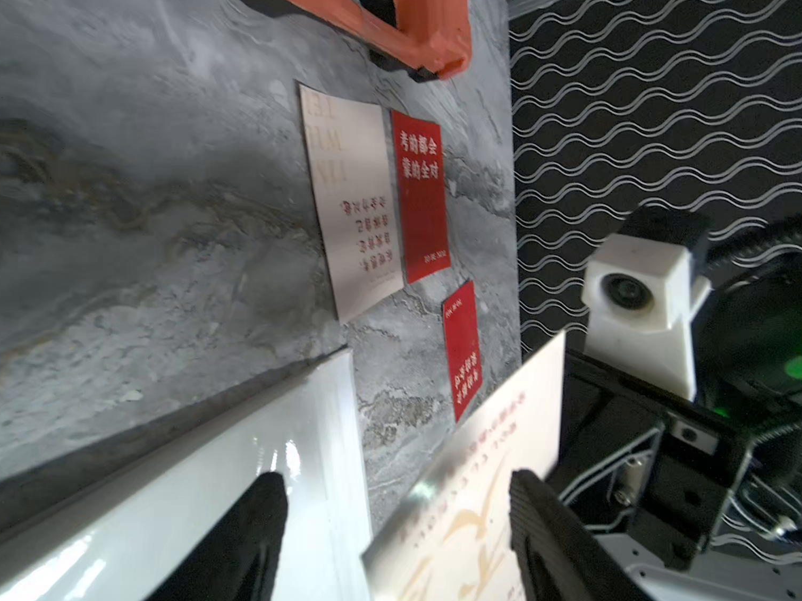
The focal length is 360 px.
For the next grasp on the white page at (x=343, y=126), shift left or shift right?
Left
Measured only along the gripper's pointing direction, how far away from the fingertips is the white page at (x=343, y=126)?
21.2 cm
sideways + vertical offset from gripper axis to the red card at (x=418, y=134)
Right 1.6 cm, up 5.9 cm
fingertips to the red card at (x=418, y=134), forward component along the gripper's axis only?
31.0 cm
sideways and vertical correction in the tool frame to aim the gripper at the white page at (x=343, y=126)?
Left 4.1 cm, up 7.2 cm
